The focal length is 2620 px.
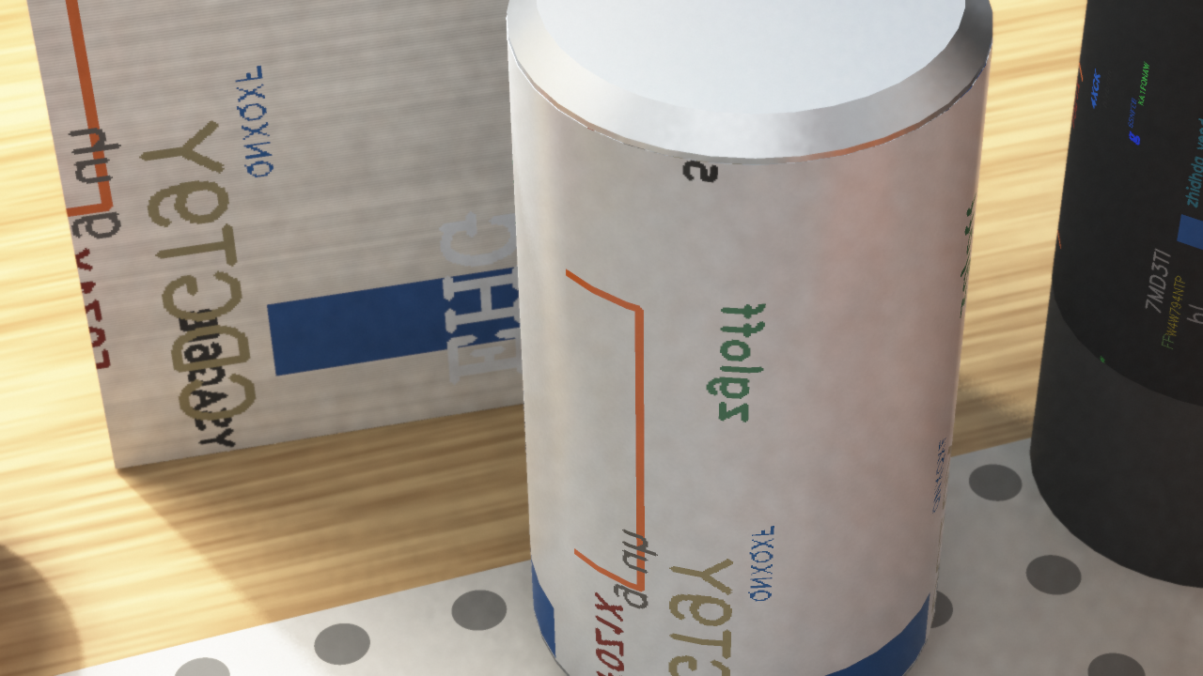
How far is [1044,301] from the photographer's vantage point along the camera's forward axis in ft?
1.614

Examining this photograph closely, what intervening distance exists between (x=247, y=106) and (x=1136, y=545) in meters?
0.163

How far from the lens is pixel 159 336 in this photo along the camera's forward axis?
443 mm

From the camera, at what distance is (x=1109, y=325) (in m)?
0.413

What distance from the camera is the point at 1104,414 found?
0.424 meters

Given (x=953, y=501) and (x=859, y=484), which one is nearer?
(x=859, y=484)

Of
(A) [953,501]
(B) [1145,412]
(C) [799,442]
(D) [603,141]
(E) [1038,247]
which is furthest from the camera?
(E) [1038,247]

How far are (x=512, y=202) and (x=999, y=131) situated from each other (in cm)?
13.3

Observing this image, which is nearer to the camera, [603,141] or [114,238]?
[603,141]

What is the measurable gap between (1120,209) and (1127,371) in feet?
0.097

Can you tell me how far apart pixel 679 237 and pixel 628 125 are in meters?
0.017

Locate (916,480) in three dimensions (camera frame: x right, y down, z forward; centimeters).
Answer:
(4.6, 2.1, 38.5)

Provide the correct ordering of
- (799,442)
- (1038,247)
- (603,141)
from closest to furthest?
(603,141)
(799,442)
(1038,247)

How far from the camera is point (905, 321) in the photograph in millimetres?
359

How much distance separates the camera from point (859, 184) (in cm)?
33.8

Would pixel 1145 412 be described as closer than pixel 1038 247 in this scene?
Yes

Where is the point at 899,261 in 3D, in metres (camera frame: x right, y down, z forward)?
(0.040, -0.010, 0.351)

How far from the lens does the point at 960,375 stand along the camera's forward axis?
477 millimetres

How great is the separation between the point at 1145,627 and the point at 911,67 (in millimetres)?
132

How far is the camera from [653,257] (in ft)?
1.135

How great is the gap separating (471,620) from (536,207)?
3.87 inches

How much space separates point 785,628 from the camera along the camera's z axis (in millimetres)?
390

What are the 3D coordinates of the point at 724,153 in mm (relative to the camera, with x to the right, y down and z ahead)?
(16, -23, 332)
